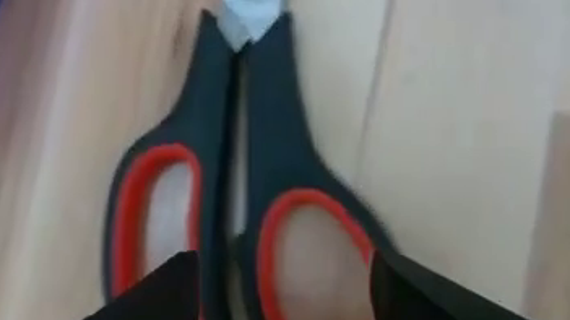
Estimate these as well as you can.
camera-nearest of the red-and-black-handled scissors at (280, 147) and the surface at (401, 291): the surface at (401, 291)
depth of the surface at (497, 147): 13.3 cm
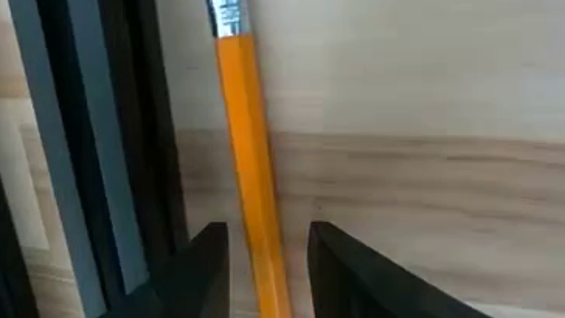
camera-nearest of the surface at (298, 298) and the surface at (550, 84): the surface at (550, 84)
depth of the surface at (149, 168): 10.6 cm
